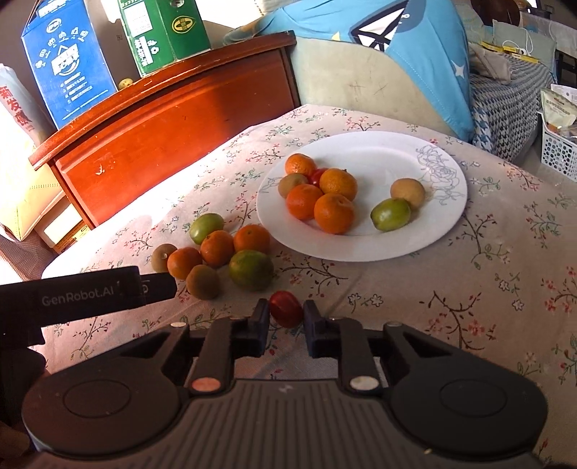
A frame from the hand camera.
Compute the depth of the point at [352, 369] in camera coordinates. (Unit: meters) roughly 0.06 m
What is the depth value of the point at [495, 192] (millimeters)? roughly 197 mm
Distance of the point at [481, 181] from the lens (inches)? roughly 8 in
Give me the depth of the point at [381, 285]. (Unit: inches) roughly 7 in
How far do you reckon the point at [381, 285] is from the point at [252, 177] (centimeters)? roughly 22 cm
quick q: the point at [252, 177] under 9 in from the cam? no
